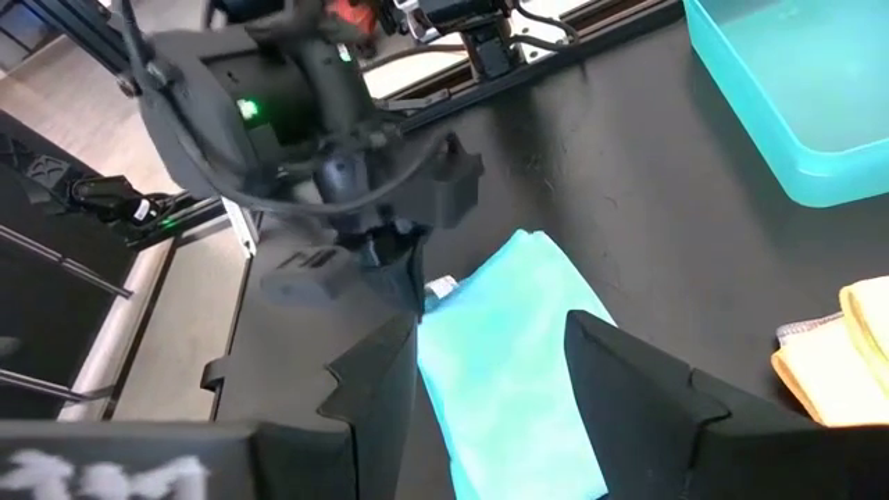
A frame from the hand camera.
Need depth of the bright blue towel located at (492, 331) from the camera. Roughly 36.8 cm
Move the end effector until it points at the bright blue towel — how far in each direction, sideways and vertical? 2.7 cm right and 13.4 cm down
